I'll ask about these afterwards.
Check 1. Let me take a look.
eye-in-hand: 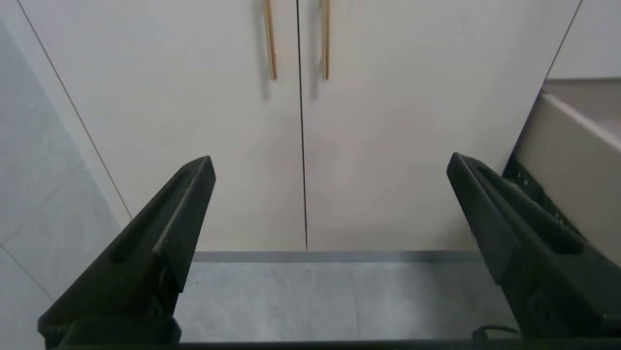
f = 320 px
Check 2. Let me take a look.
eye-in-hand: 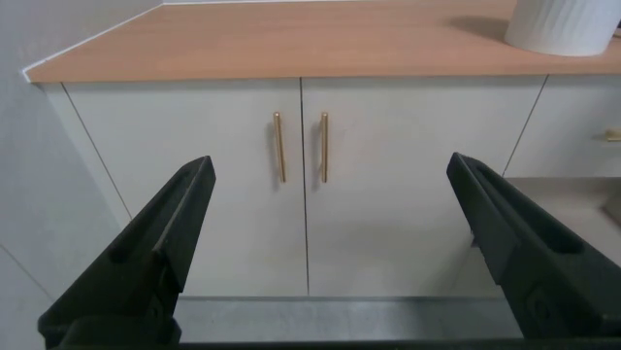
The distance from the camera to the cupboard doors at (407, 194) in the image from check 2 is 61.5 centimetres.
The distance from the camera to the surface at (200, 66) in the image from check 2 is 45.7 centimetres.
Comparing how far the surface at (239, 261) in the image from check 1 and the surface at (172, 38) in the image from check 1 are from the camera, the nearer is the surface at (172, 38) in the image from check 1.
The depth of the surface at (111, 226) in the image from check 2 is 64.7 centimetres.
